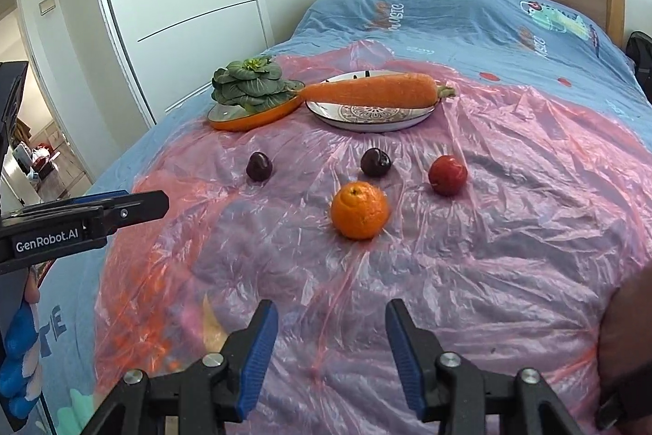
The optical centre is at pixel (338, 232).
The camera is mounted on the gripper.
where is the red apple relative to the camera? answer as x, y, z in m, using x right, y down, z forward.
(0.098, -0.049, 0.219)

